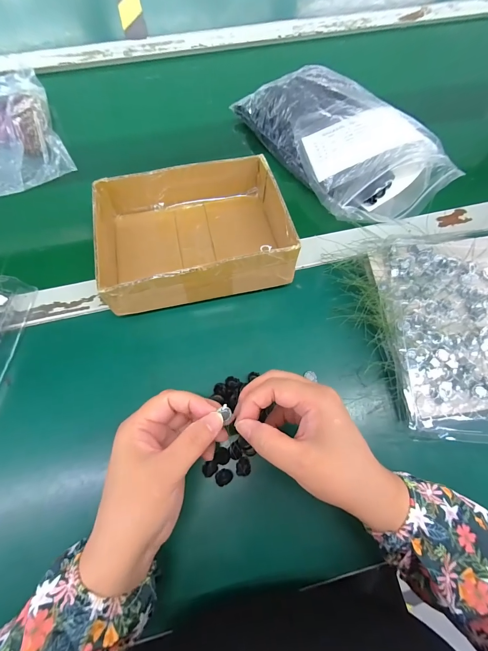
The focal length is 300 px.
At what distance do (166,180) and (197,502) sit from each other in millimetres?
361

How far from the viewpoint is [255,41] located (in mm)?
529

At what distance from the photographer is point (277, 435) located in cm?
20.2

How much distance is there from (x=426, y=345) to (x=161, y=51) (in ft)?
2.04

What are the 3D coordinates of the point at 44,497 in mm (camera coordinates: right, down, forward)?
(-186, 160, 276)

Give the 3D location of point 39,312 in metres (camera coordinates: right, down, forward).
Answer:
(-0.232, -0.014, 0.335)

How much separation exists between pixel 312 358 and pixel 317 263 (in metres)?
0.12

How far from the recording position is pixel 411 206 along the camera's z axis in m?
0.39

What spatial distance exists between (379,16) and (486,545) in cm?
81.6

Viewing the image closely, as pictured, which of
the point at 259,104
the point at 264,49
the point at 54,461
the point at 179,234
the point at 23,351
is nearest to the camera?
the point at 54,461

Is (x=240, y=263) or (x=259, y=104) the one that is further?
(x=259, y=104)

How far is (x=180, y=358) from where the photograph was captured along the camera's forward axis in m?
0.33

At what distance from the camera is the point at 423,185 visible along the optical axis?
397mm

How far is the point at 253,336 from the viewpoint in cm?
33.4

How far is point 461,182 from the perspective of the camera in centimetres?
95.9

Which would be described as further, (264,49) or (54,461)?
(264,49)

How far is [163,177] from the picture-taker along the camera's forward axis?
1.163ft

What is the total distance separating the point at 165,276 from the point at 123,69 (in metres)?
0.45

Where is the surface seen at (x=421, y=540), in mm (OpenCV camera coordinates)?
(119, 144, 198)

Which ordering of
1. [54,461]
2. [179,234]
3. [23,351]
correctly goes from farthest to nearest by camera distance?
[179,234]
[23,351]
[54,461]

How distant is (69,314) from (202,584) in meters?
0.30

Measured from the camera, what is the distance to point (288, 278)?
330 millimetres

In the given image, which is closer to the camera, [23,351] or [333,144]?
[23,351]
